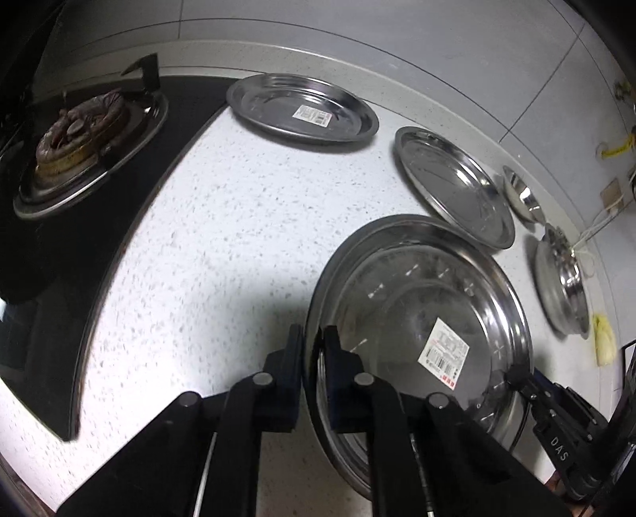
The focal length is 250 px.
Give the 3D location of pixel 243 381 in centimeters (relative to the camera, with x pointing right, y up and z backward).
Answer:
(-2.4, -3.9, -7.5)

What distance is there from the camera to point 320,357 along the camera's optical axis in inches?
4.37

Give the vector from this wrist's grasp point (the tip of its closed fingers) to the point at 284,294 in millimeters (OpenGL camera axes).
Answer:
(-17, 20, -4)

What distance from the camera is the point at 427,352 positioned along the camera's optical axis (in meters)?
0.138

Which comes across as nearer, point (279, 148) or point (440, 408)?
point (440, 408)

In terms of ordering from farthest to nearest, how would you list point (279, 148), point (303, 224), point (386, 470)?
point (279, 148) → point (303, 224) → point (386, 470)

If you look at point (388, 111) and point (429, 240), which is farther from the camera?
point (388, 111)

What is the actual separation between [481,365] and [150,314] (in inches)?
8.76

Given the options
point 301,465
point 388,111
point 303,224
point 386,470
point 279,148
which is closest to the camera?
point 386,470

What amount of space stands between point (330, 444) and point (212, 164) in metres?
0.191

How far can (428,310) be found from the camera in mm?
152

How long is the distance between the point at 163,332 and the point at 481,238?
26.4 cm

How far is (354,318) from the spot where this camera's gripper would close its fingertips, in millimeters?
24

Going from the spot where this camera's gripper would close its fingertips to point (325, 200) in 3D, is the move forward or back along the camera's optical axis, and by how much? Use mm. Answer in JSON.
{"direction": "forward", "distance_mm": 43}

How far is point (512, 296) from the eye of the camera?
0.159 metres

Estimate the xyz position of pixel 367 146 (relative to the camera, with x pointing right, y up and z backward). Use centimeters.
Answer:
(5.4, 12.5, -22.7)

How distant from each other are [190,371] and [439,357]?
0.149 m

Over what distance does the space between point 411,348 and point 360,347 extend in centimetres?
3.5

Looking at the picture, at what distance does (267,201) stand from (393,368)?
133 millimetres

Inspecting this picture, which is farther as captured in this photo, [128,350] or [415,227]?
[415,227]

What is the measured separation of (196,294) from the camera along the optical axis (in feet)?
0.392

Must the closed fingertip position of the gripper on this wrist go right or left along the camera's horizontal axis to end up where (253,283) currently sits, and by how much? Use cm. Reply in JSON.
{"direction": "left", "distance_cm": 3.3}

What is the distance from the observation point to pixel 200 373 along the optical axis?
0.102m

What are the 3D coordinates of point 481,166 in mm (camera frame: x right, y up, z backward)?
(292, 177, -327)

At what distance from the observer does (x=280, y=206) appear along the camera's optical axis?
16.0 centimetres

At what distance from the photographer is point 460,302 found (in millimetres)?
164

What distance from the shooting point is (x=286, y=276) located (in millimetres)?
139
